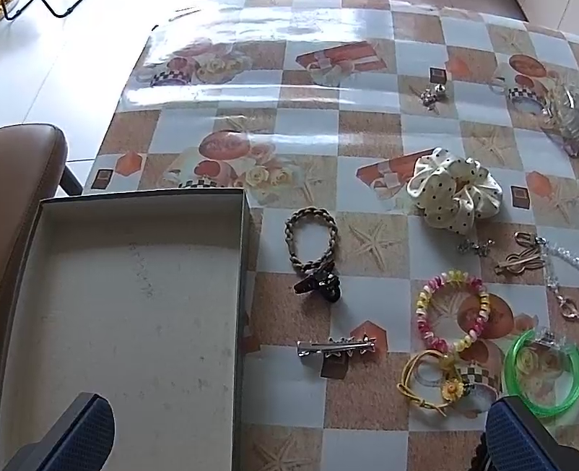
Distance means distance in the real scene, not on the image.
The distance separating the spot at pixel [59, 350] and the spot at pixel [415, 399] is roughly 31 cm.
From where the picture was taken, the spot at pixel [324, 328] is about 36 cm away.
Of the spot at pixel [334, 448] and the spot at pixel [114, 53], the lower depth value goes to the spot at pixel [334, 448].
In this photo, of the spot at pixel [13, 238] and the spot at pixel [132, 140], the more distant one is the spot at pixel [13, 238].
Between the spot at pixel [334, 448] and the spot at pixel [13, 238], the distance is 54 cm.
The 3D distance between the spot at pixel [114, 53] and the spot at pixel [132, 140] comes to 121 cm.
